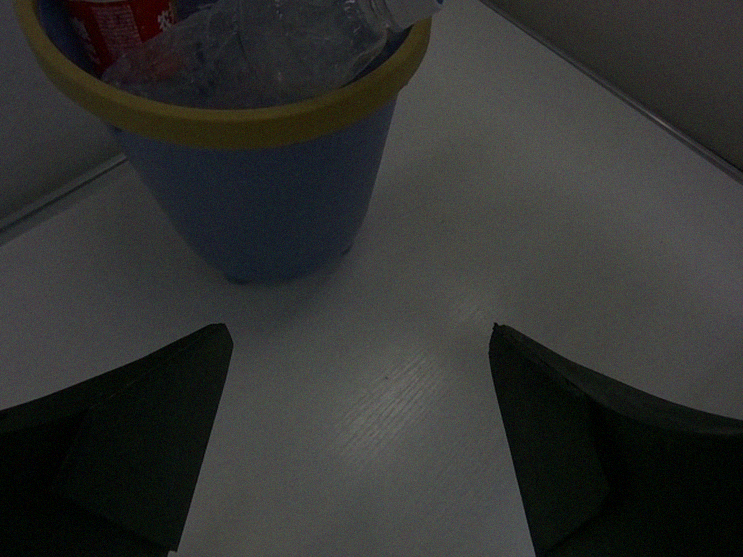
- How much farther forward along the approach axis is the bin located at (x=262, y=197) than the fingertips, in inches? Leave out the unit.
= 6.3
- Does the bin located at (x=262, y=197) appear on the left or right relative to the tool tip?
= left
